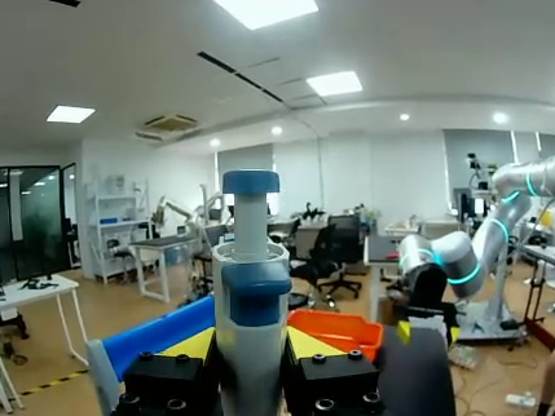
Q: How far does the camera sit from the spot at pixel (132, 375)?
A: The spot at pixel (132, 375) sits about 6.3 centimetres away.
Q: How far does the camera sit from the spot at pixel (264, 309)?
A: The spot at pixel (264, 309) sits about 8.3 centimetres away.
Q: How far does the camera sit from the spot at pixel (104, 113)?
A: The spot at pixel (104, 113) sits about 314.3 centimetres away.
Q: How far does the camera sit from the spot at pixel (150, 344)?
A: The spot at pixel (150, 344) sits about 35.9 centimetres away.
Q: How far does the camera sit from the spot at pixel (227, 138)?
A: The spot at pixel (227, 138) sits about 531.3 centimetres away.
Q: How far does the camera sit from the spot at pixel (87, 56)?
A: The spot at pixel (87, 56) sits about 174.9 centimetres away.
